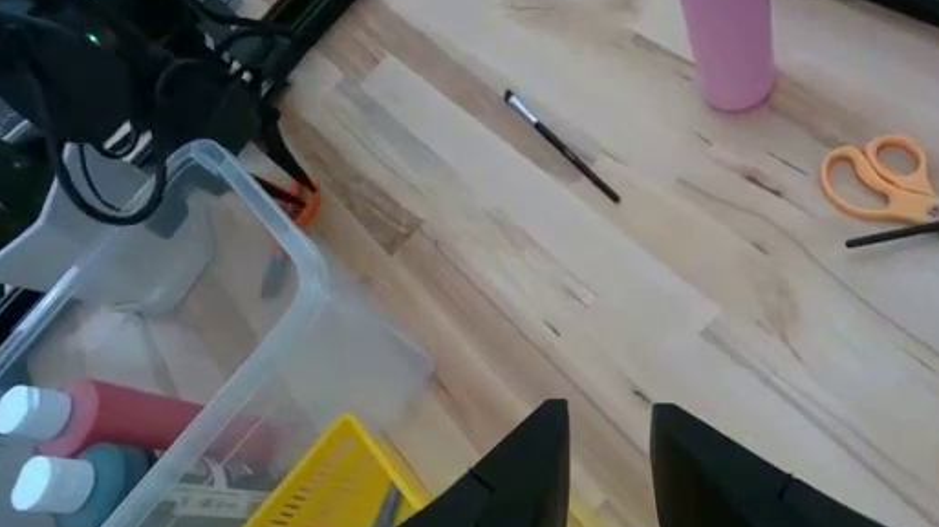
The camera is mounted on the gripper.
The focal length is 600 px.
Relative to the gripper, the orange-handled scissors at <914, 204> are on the right.
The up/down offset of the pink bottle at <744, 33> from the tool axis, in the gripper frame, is 93 mm up.
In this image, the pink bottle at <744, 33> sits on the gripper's right.
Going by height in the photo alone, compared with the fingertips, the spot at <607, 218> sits higher.
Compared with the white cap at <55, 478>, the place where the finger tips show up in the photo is higher.
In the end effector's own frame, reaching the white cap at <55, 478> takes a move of 267 mm to the left, 125 mm down and 158 mm forward.
